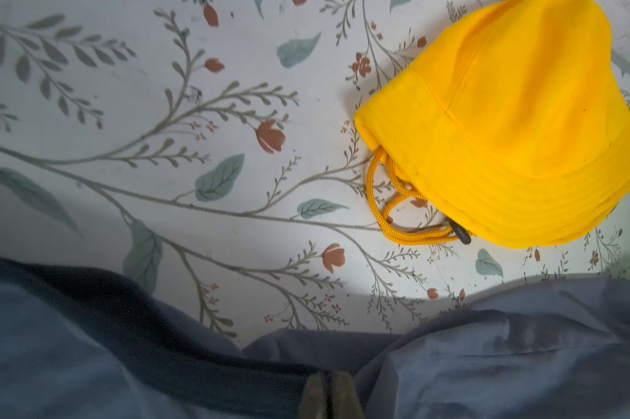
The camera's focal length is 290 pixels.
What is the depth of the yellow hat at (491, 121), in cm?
19.1
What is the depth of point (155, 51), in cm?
13.6
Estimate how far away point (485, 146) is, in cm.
18.3
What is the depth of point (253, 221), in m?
0.152
